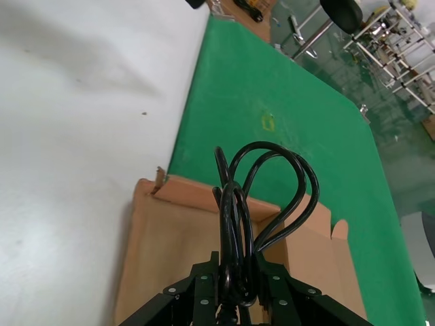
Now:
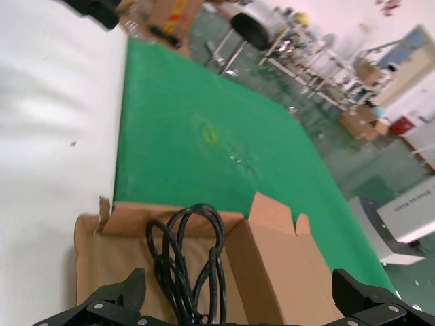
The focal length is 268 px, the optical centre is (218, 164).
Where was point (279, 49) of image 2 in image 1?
[372, 32]
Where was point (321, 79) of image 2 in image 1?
[415, 73]
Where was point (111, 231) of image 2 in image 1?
[162, 197]
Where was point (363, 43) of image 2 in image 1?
out of view
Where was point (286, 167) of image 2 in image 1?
[340, 168]
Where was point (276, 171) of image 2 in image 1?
[327, 170]
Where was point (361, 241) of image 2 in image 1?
[402, 262]
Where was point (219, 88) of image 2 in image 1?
[289, 75]
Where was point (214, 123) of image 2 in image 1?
[275, 112]
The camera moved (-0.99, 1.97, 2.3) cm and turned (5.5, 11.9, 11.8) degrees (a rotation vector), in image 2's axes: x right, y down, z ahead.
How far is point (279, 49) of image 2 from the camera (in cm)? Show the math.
Same point in image 1: (372, 32)
Lens distortion: small
Without the rotation = (372, 32) rotated by (-5.5, -11.9, -11.8) degrees = (277, 52)
Disparity in y = 52 - 49 = 3 px, too small to triangulate
Estimated depth: about 431.4 cm
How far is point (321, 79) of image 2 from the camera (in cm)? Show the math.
Same point in image 1: (415, 73)
Lens distortion: small
Without the rotation = (415, 73) rotated by (-5.5, -11.9, -11.8) degrees = (319, 81)
Disparity in x = 319 - 321 = -2 px, too small to triangulate
Estimated depth: about 470.4 cm
